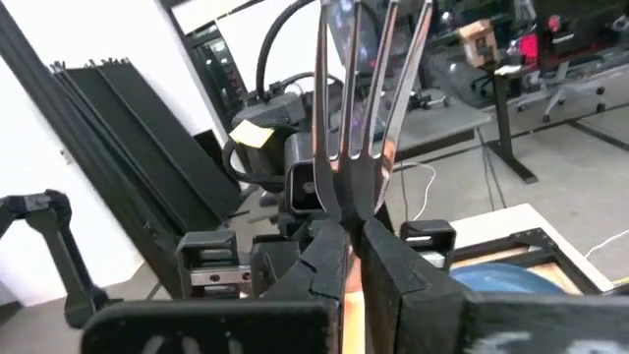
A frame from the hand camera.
Prompt: Need depth of the fork @ (357, 182) from the camera.
Response: About 0.10 m

Prompt: What's the camera depth reading for pixel (38, 137)?
Response: About 2.45 m

Prompt: Out of pixel (545, 178) and pixel (204, 211), which one is the farther away?
Response: Pixel (204, 211)

Prompt: farther from camera: pixel (347, 230) or pixel (465, 211)?
Response: Pixel (465, 211)

Prompt: What's the depth of pixel (406, 204) in this frame?
Response: About 2.46 m

Prompt: Find the depth of pixel (27, 130).
Response: About 2.38 m

Prompt: Distance between pixel (27, 130) and the fork @ (357, 182) please
Response: About 3.22 m

